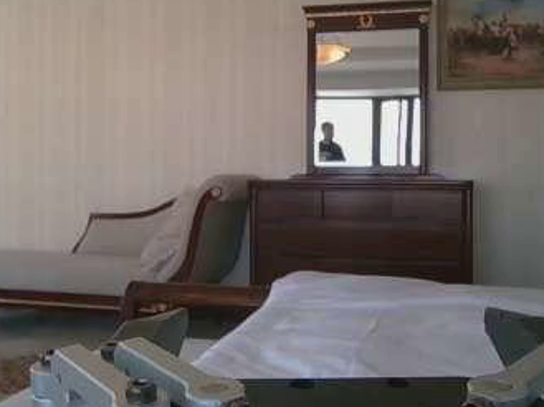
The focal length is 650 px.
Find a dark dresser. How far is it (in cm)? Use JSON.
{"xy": [338, 222], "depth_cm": 338.0}
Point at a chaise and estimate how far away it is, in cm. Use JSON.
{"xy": [184, 239], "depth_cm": 330.4}
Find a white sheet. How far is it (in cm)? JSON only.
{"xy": [323, 325], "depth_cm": 132.2}
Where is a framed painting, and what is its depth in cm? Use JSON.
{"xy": [515, 32], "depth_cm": 364.3}
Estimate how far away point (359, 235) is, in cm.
335.6
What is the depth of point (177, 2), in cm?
407.5
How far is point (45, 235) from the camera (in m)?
4.265
